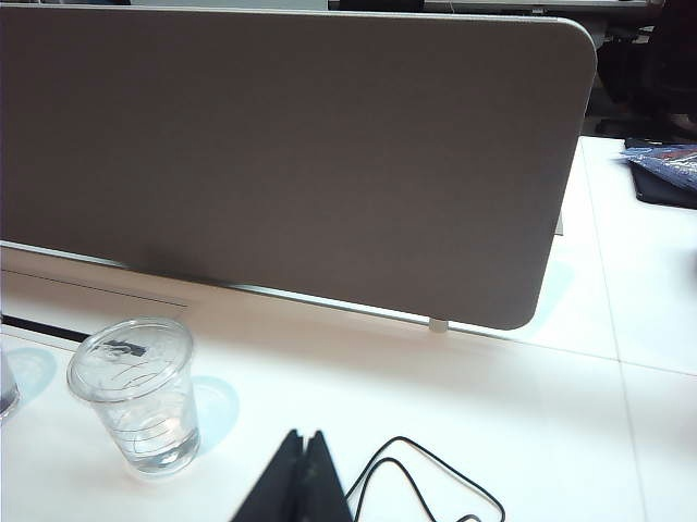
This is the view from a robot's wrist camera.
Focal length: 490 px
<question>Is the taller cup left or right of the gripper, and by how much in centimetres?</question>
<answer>Probably 16.0 centimetres left.</answer>
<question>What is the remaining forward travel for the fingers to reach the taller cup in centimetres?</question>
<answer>Estimated 20.2 centimetres.</answer>
